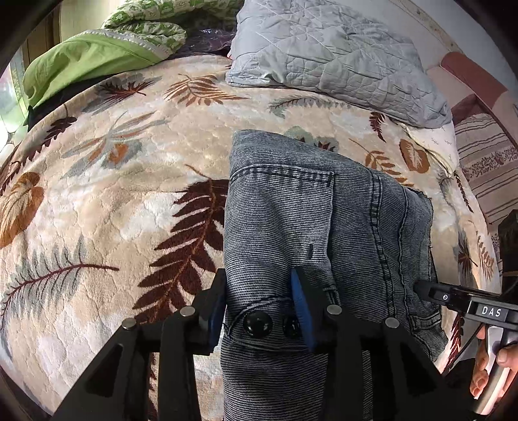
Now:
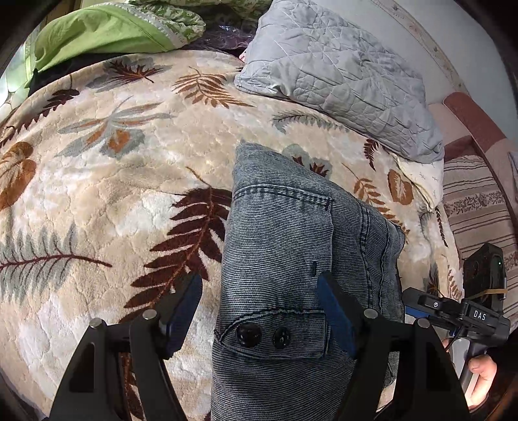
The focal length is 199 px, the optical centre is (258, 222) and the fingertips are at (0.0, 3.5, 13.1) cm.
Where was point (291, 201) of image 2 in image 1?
[286, 181]
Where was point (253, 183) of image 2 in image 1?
[245, 165]
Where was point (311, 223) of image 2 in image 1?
[308, 204]
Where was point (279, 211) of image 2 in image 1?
[274, 193]
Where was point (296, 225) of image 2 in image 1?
[292, 207]
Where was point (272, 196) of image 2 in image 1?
[266, 176]
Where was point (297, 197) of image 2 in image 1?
[293, 176]
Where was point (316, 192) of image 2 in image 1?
[316, 168]
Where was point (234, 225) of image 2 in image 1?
[231, 211]
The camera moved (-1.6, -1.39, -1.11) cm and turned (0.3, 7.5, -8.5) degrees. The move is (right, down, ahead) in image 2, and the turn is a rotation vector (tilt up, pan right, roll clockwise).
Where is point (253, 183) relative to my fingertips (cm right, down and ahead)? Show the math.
Same point in image 1: (245, 165)
Lens distortion: small
With the camera's turn undone = (245, 165) rotated by (-0.3, -7.5, 8.5) degrees = (227, 162)
Parallax in x = 227 - 253 = -26 px
Pixels from centre = 227 - 258 = -31 px
Depth = (focal length * move right - pixels from centre * move ahead) / parallax = (199 * (-1.6) - (-31) * (-1.11)) / (-26) = (-318.4 - 34.41) / (-26) = -352.81 / (-26) = 13.6 cm
Right of the camera = (x - centre x) * depth / focal length = (253 - 258) * 13.6 / 199 = -0.3 cm
Down from the camera = (y - centre y) * depth / focal length = (183 - 222) * 13.6 / 199 = -2.7 cm
Offset = (right, down, depth) - fingertips = (-0.3, -2.7, 13.6) - (0.0, 3.5, 13.1) = (-0.3, -6.2, 0.5) cm
Between the fingers? no
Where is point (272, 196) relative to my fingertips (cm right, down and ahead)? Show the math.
Same point in image 1: (266, 176)
Lens distortion: small
With the camera's turn undone = (266, 176) rotated by (-0.3, -7.5, 8.5) degrees = (247, 177)
Parallax in x = 247 - 272 = -25 px
Pixels from centre = 247 - 258 = -11 px
Depth = (focal length * move right - pixels from centre * move ahead) / parallax = (199 * (-1.6) - (-11) * (-1.11)) / (-25) = (-318.4 - 12.21) / (-25) = -330.61 / (-25) = 13.2 cm
Right of the camera = (x - centre x) * depth / focal length = (272 - 258) * 13.2 / 199 = 0.9 cm
Down from the camera = (y - centre y) * depth / focal length = (196 - 222) * 13.2 / 199 = -1.7 cm
Offset = (right, down, depth) - fingertips = (0.9, -1.7, 13.2) - (0.0, 3.5, 13.1) = (0.9, -5.2, 0.1) cm
Between the fingers? no
